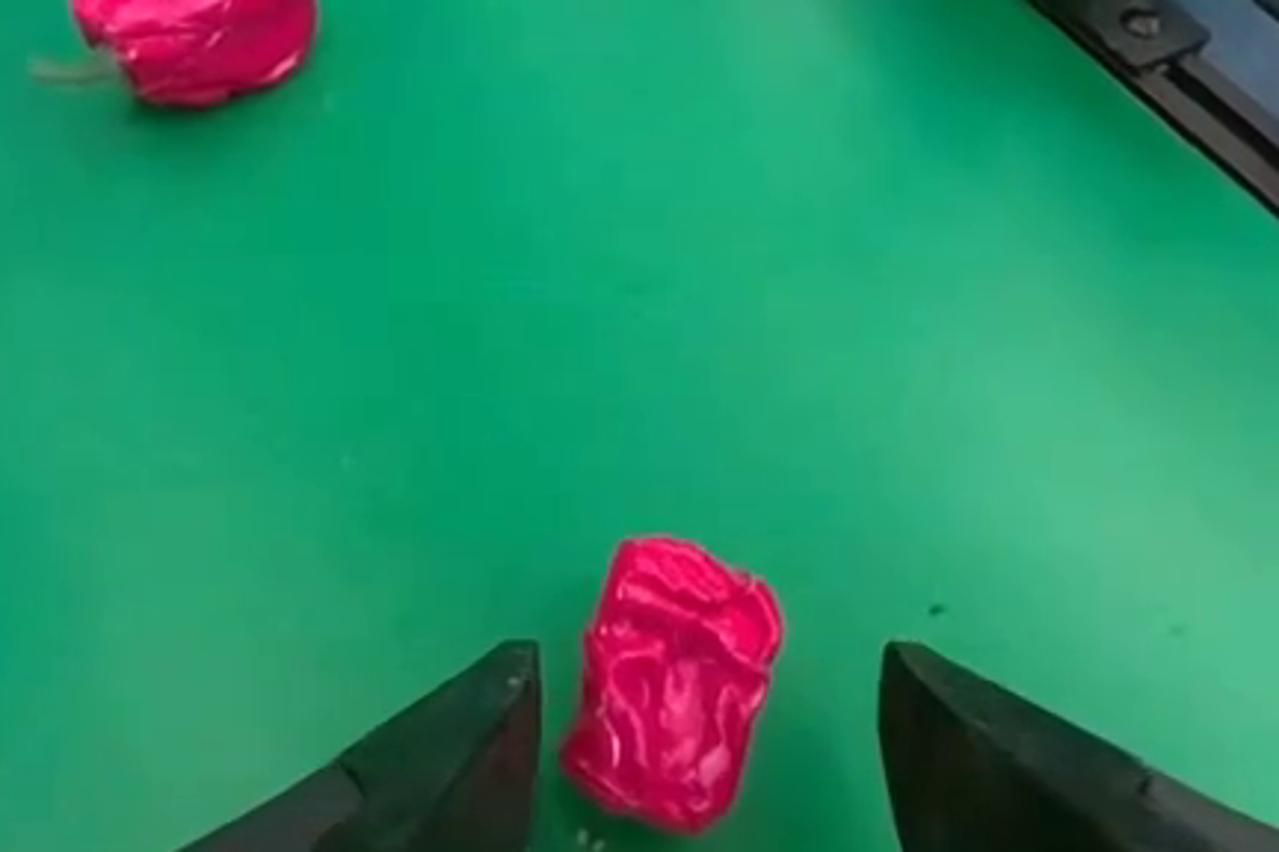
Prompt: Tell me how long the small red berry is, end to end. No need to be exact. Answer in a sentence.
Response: The overall length of the small red berry works out to 3 cm.

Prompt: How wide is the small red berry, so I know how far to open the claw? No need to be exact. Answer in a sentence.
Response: A grasp on the small red berry requires a jaw opening of about 2 cm.

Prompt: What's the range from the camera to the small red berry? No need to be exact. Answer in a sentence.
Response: The depth of the small red berry is 10 cm.

